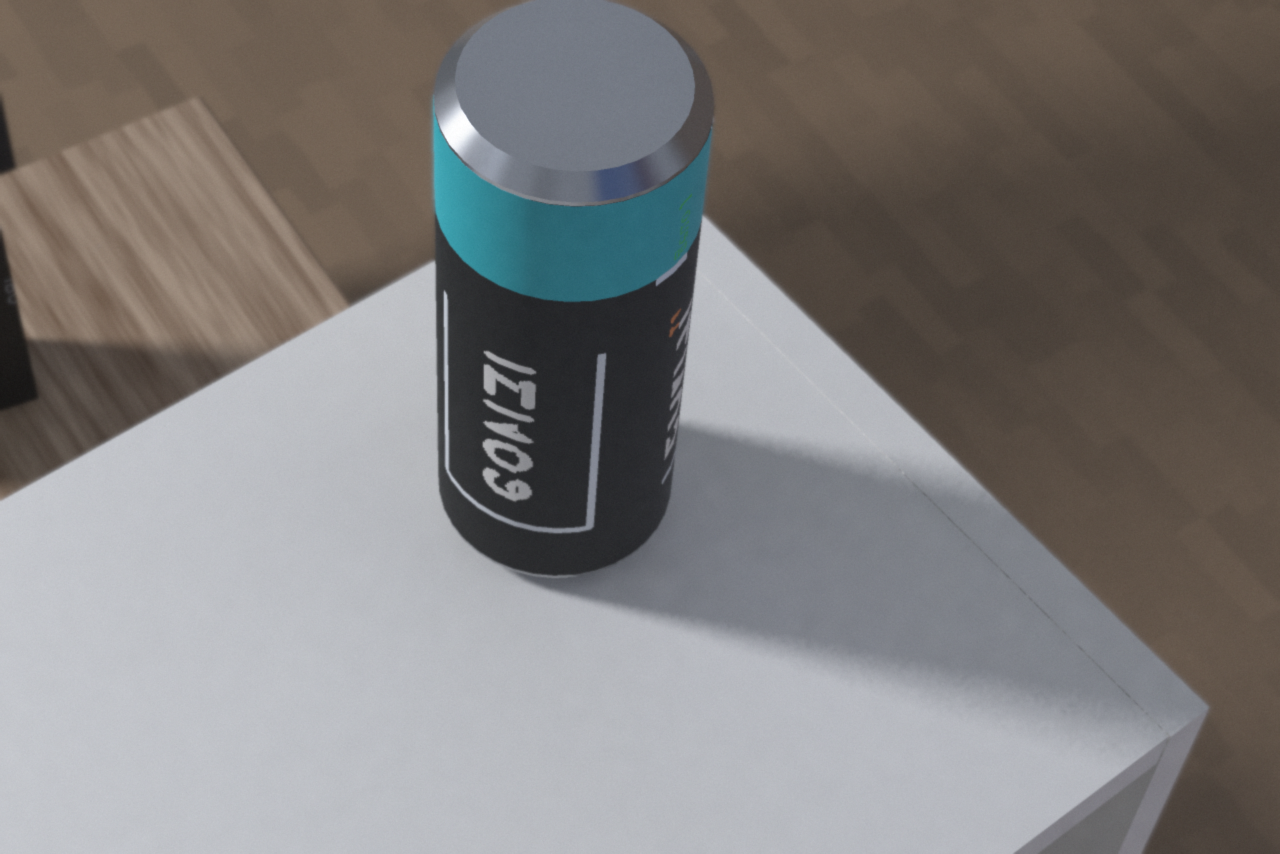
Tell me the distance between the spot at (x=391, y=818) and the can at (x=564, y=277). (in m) 0.127 meters
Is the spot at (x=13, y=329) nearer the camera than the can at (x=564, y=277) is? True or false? False
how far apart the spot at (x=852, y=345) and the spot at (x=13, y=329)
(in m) 0.957 meters
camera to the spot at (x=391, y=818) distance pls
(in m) 0.536 meters
